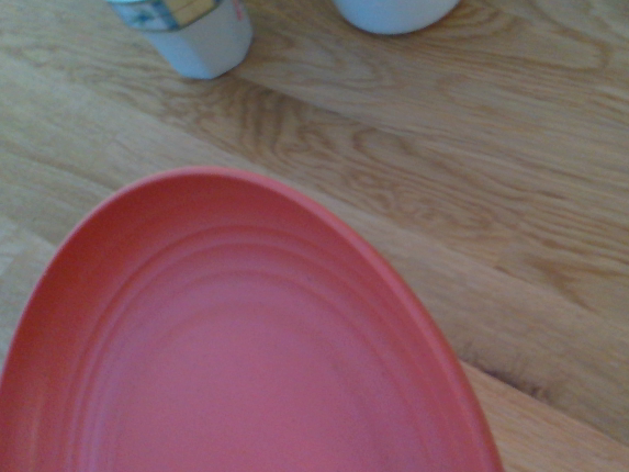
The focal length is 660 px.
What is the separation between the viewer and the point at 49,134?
1.441 feet

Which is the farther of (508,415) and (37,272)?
(37,272)

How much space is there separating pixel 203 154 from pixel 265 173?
45 millimetres

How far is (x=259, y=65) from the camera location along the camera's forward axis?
1.348 ft

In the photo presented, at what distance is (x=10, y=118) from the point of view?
1.509 feet

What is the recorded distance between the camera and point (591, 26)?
348 mm

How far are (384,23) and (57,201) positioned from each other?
0.222 metres

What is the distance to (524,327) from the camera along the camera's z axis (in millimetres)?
295

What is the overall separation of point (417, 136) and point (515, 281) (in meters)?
0.096

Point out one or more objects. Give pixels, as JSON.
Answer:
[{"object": "coral-red plate", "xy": [226, 362]}]

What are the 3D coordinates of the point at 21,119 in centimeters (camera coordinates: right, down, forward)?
(-19.7, -7.9, 45.6)

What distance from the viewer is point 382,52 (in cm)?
38.5

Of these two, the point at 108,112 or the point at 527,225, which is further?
the point at 108,112

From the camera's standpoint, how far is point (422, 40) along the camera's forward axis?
38.0 centimetres

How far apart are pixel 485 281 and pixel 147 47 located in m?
0.277

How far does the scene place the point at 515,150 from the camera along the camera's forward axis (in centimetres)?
33.2

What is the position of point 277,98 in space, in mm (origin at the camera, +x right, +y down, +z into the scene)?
(-22, -82, 395)
